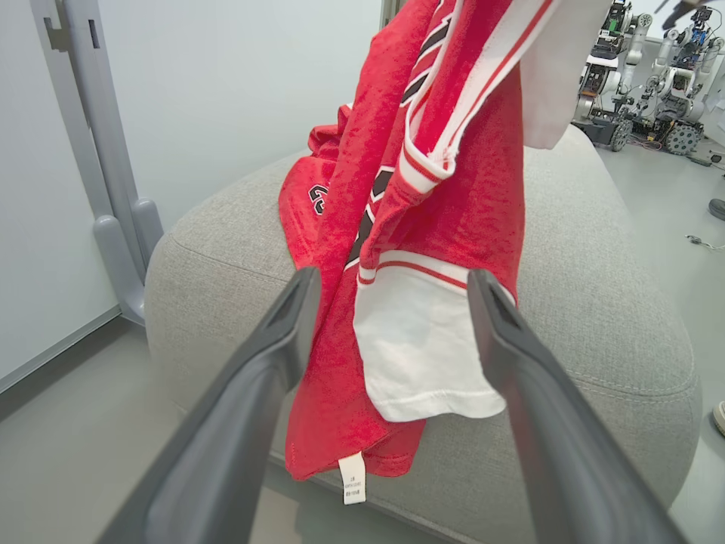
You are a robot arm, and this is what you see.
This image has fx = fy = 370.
how far away is the spot at [658, 367] from the camera in this shot -> 27.2 cm
Give me the range from the camera to the seat @ [594, 302]. -> 31.1 cm
I need to know which of the spot at [93, 281] and the spot at [627, 267] is farther from the camera. -> the spot at [93, 281]
